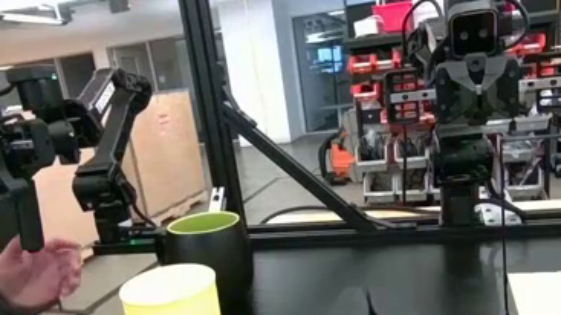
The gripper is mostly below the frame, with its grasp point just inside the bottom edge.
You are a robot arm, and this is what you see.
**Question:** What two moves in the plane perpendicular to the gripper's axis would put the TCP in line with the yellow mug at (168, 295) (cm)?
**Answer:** 13.7 to the left / 15.2 down

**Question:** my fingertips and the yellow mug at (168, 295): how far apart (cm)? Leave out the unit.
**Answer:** 34.6

